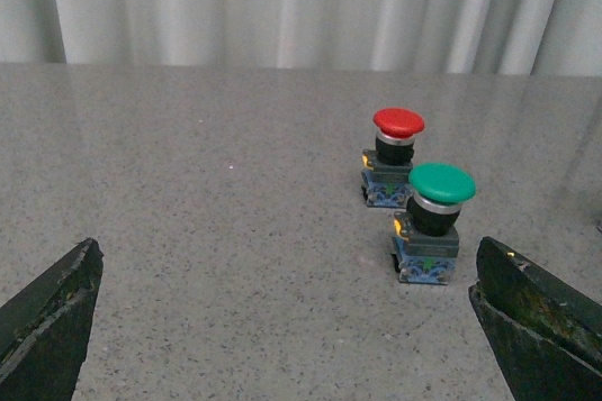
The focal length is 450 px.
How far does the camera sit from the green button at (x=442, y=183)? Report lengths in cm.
~26.4 cm.

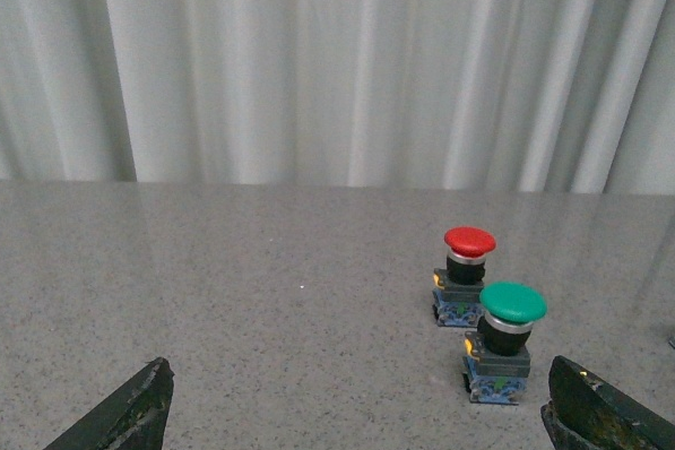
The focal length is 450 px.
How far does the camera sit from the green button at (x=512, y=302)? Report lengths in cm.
~26.6 cm.

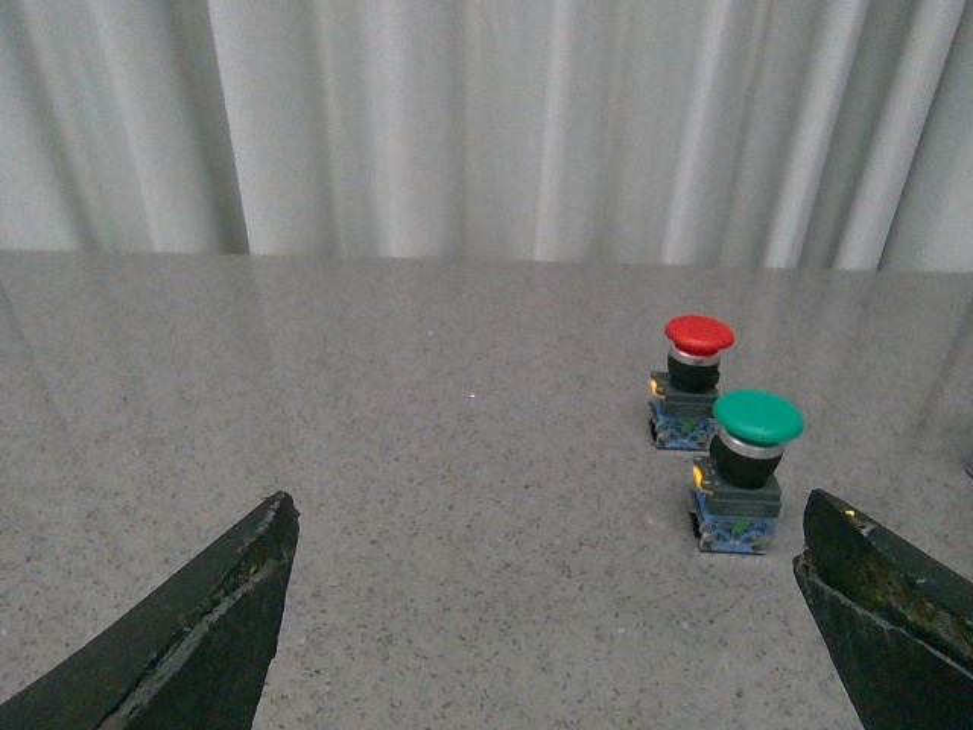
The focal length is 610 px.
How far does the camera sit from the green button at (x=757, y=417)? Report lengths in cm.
~26.5 cm.

